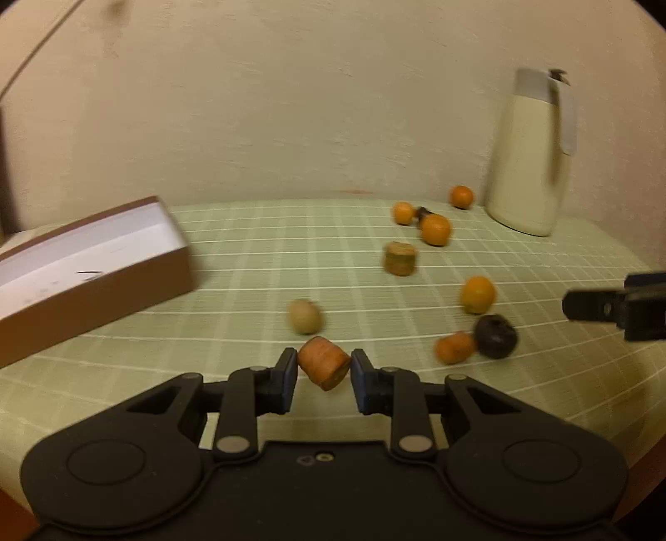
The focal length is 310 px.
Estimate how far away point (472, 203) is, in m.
0.479
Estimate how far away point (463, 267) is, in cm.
32.1
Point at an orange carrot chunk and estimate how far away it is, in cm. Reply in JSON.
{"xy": [324, 362], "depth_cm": 14.6}
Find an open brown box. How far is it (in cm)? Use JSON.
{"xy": [83, 271], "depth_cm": 30.0}
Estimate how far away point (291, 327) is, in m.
0.239
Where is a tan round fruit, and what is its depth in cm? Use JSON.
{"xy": [305, 316], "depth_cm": 22.1}
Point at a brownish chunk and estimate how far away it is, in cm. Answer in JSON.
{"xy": [400, 258], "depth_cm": 29.5}
